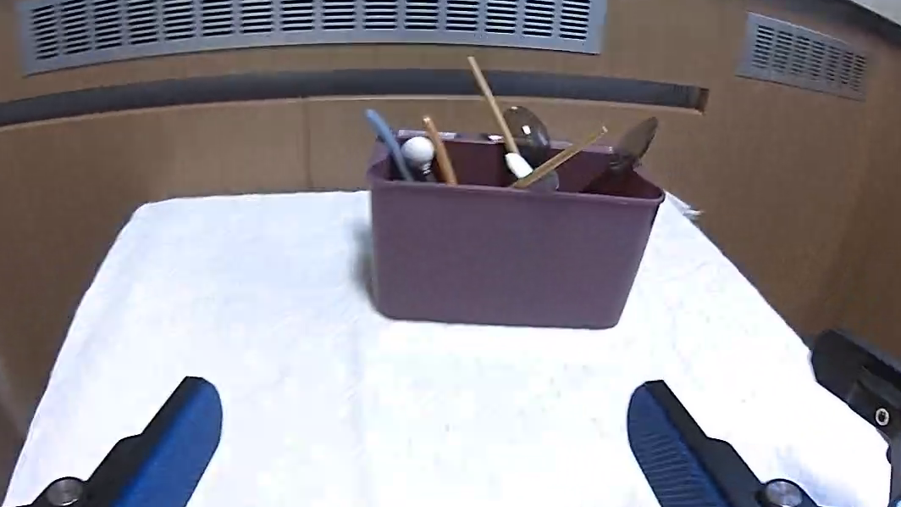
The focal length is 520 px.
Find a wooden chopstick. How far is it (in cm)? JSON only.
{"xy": [441, 150], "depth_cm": 35.0}
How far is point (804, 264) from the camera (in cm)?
68.9
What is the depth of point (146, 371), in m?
0.286
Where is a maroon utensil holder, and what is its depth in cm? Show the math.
Location: (478, 249)
Opposite edges: (371, 225), (647, 240)
Apparent size = sqrt((647 - 371)^2 + (240 - 225)^2) = 276 px
True size ≈ 17.5 cm
Distance = focal length * true size / apparent size = 520 * 17.5 / 276 = 33.0 cm
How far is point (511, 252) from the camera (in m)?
0.317
